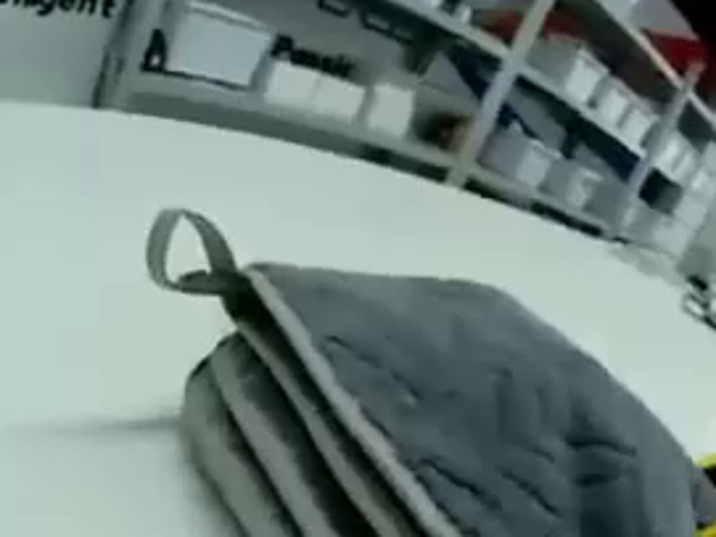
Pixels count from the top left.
Question: What's the depth of pixel <342, 33> in this frame?
Options: 17.6 feet | 8.9 feet
Answer: 8.9 feet

Question: Could you work out the distance between pixel <342, 33> and pixel <487, 112>?
Options: 1.5 feet | 2.8 feet
Answer: 2.8 feet

Question: Which of these two is further from the camera: pixel <416, 1>, pixel <405, 514>?
Options: pixel <405, 514> | pixel <416, 1>
Answer: pixel <416, 1>

Question: Pixel <527, 292> and pixel <416, 1>: distance?
Options: 6.0 feet | 9.3 feet
Answer: 6.0 feet

Question: Estimate how far pixel <196, 54> lies from pixel <236, 117> in the physical scene.
Options: 0.8 feet | 1.8 feet | 0.4 feet | 4.0 feet
Answer: 1.8 feet

